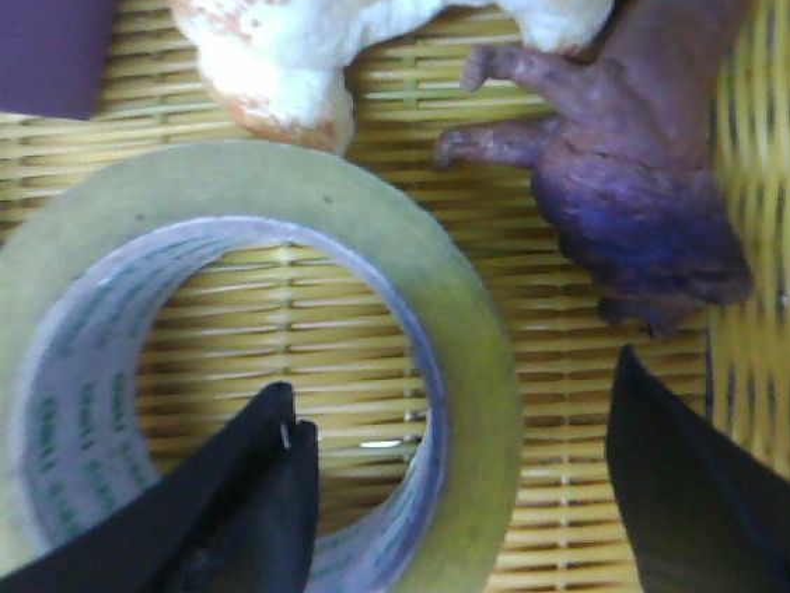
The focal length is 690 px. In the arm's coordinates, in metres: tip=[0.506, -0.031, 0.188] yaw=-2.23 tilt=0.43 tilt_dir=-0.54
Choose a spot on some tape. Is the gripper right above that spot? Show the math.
Tape: at (91, 269)
Going straight down, the gripper lands at: (465, 414)
Error right in the picture ≈ -0.069 m
Error up in the picture ≈ 0.029 m
Picture right, in the arm's axes = (cos(yaw), sin(yaw)) = (cos(-2.23), sin(-2.23)) = (-0.612, -0.790)
Picture up, in the arm's axes = (-sin(yaw), cos(yaw)) = (0.790, -0.612)
Move = error right × picture right + error up × picture up = -0.069 × (-0.612, -0.790) + 0.029 × (0.790, -0.612) = (0.065, 0.037) m
Goal = tip + move = (0.506, -0.031) + (0.065, 0.037) = (0.571, 0.006) m
Length of the move = √(0.065² + 0.037²) = 0.075 m
Lined up (within 0.02 m)? 0.075 ≥ 0.02, so no
